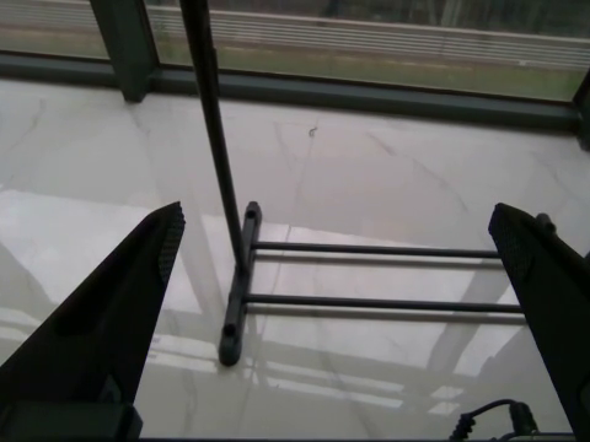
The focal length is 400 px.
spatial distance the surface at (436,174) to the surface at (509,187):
7.8 inches
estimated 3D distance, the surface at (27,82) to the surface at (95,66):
10.4 inches
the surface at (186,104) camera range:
53.7 inches
